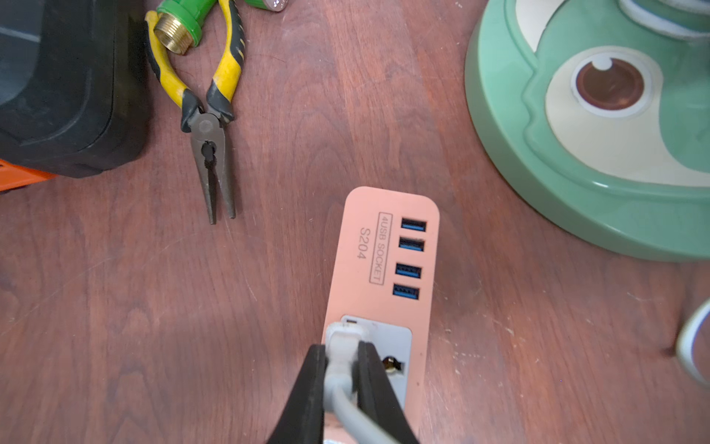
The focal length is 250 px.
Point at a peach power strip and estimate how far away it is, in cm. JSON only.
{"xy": [383, 272], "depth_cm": 11.8}
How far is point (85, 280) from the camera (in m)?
0.165
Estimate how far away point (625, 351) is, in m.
0.144
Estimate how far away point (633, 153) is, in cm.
13.5
